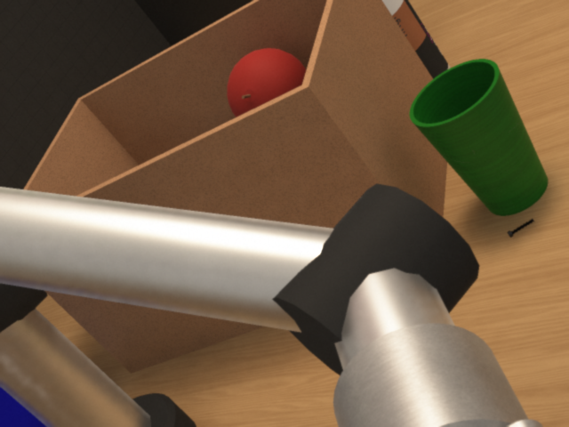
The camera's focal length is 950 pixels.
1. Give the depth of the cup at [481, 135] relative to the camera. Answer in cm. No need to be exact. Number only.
62
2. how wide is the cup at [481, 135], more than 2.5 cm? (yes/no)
yes
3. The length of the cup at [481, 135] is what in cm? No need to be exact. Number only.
11
